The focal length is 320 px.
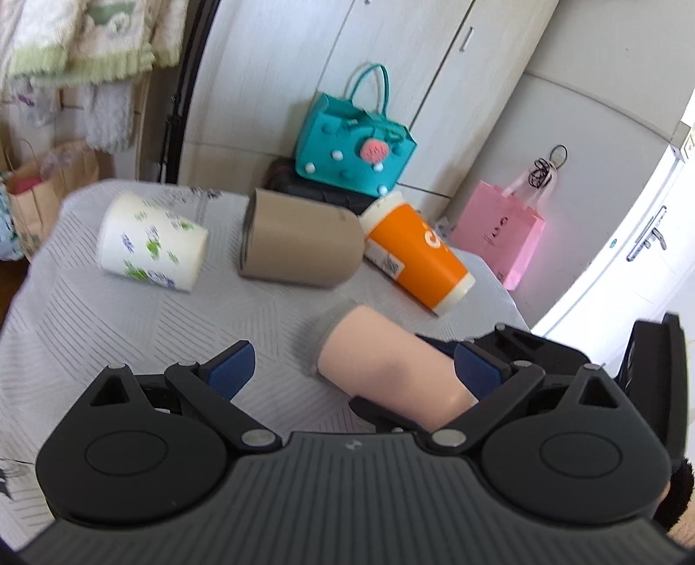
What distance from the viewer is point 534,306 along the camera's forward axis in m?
0.885

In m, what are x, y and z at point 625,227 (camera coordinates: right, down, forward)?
(0.750, -0.114, 0.648)

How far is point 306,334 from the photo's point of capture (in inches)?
10.40

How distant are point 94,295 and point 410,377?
241 millimetres

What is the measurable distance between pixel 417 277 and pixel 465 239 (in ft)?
2.743

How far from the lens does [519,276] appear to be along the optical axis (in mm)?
935

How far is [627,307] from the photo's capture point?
89.4cm

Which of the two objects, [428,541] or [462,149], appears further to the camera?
[462,149]

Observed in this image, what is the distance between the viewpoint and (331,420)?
212mm

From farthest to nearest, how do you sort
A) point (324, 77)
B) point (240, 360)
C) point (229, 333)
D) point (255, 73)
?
point (324, 77), point (255, 73), point (229, 333), point (240, 360)

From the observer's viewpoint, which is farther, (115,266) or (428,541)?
(115,266)

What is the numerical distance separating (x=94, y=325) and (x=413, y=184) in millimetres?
1152

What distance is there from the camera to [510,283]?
936 millimetres

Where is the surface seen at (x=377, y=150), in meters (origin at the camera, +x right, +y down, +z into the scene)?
(0.064, -0.301, 0.779)

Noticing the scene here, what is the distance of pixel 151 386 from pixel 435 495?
0.278 ft

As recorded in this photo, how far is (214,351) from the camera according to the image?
0.215m

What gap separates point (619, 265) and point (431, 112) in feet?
2.598

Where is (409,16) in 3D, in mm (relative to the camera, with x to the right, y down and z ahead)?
(170, -744, 729)

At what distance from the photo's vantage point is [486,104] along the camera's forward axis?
101.5cm

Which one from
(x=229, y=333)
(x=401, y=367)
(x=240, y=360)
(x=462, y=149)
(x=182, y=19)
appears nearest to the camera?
(x=240, y=360)

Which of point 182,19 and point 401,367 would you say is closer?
point 401,367

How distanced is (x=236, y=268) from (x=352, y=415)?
0.163 meters

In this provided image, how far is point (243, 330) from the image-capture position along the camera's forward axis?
0.786ft
